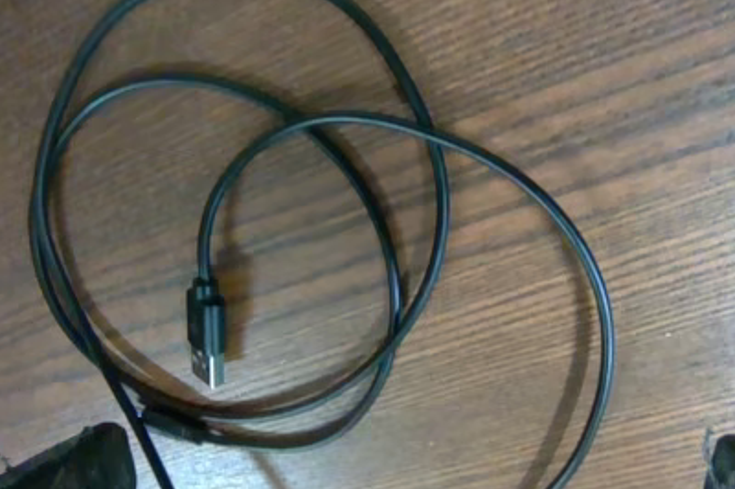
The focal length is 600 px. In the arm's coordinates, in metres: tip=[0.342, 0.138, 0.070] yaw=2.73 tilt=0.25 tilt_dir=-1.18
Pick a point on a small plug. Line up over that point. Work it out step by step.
Small plug: at (203, 298)
Spot straight below the gripper: (475, 294)
Offset right in the picture ≈ -0.081 m
Offset up in the picture ≈ -0.005 m
Picture right, in the arm's axes = (cos(yaw), sin(yaw)) = (cos(2.73), sin(2.73)) = (-0.916, 0.400)
Picture up, in the arm's axes = (-sin(yaw), cos(yaw)) = (-0.400, -0.916)
Move = offset right × picture right + offset up × picture up = -0.081 × (-0.916, 0.400) + (-0.005) × (-0.400, -0.916) = (0.076, -0.028) m
Goal = tip + move = (0.342, 0.138) + (0.076, -0.028) = (0.418, 0.110) m
Length of the move = √(0.076² + (-0.028)²) = 0.081 m
Lined up already (within 0.02 m)? 0.081 ≥ 0.02, so no
